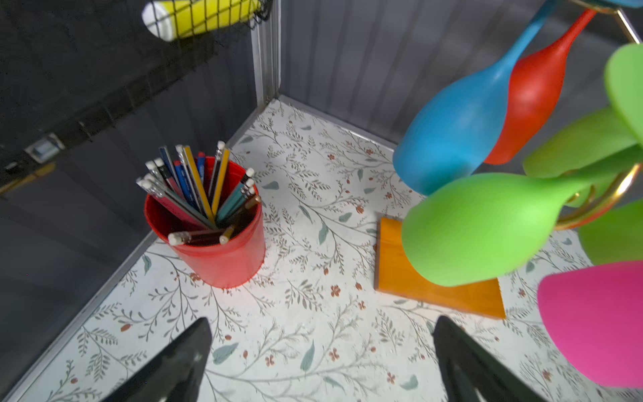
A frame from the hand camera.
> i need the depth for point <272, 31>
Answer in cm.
I'd say 46.7cm.
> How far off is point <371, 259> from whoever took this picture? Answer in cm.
38.9cm or so.
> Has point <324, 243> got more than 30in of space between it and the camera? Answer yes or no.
No
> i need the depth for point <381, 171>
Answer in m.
Approximately 0.493m.
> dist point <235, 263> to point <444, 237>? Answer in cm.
They're about 21.3cm apart.
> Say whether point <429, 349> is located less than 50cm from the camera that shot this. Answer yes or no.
Yes
